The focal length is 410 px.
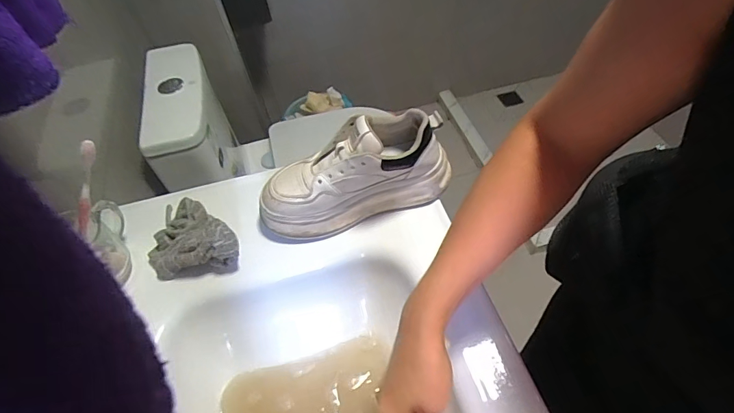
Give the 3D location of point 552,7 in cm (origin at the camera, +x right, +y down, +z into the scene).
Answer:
(75.7, -80.8, 166.2)

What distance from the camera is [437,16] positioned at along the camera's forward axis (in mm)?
1762

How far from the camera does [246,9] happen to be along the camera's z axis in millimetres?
1122

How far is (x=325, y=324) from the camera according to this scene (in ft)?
1.819

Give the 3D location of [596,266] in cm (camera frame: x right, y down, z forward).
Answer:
(23.3, 6.1, 40.7)

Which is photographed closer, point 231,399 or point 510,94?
point 231,399

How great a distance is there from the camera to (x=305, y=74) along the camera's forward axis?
155.6 centimetres

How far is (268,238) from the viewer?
549mm

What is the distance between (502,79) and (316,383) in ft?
5.673

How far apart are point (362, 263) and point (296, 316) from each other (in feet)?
0.370

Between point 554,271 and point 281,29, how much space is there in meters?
1.128

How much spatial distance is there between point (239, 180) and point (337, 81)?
3.944 ft

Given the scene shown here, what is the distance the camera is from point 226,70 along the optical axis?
4.292 ft

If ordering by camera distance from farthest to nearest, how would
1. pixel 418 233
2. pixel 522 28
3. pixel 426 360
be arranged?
1. pixel 522 28
2. pixel 418 233
3. pixel 426 360

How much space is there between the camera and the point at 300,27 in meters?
1.361

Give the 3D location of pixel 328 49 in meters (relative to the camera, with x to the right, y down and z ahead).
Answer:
(-0.142, -0.586, 1.547)

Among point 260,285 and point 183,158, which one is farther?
point 183,158

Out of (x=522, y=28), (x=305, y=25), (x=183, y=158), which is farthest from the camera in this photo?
(x=522, y=28)

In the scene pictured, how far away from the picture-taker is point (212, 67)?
127.0 cm

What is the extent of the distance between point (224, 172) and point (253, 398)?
53.6 centimetres

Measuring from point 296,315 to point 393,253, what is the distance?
15.5 cm

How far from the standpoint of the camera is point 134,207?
23.02 inches
